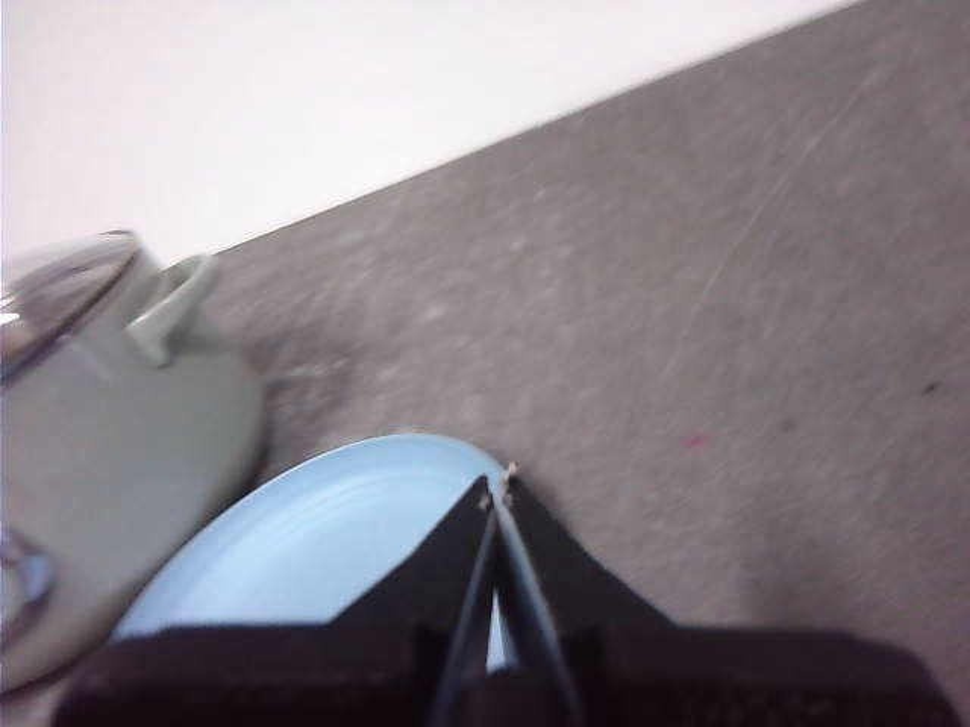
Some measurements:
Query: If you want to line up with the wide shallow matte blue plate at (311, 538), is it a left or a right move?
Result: left
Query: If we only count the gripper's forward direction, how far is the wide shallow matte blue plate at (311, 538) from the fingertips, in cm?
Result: 16.5 centimetres
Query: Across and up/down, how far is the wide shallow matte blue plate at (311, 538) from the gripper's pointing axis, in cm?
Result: left by 9.0 centimetres; down by 12.9 centimetres
